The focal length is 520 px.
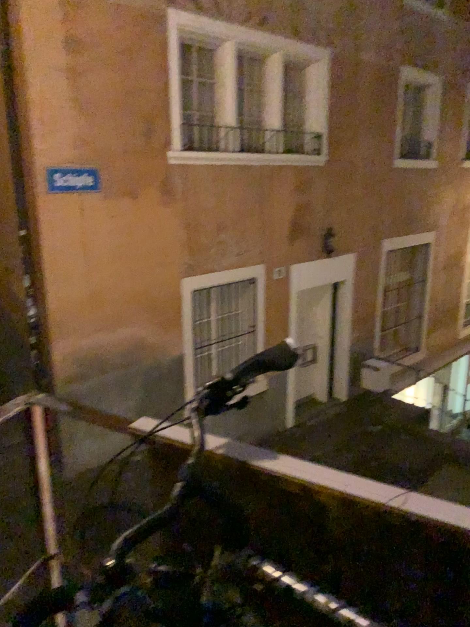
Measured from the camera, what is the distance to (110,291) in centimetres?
499

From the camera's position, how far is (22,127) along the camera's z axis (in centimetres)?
434

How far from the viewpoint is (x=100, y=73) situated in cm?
462

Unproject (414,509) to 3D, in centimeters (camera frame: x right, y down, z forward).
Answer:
(27, 31, 79)

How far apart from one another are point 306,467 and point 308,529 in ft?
0.50

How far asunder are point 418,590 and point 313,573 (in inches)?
8.2

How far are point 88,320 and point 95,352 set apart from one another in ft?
1.06

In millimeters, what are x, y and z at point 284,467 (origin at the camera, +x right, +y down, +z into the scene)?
(87, 279, 896)

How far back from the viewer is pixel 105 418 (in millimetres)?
1076

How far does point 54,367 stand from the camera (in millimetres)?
4867

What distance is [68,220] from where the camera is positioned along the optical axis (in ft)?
15.3

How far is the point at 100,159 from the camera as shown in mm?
4762

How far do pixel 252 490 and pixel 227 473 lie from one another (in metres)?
0.06

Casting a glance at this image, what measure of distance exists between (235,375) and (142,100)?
183 inches

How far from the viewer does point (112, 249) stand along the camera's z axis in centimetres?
497

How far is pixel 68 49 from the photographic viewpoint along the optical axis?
4.39 metres

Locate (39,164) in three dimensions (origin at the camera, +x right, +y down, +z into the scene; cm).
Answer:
(-167, -122, 443)
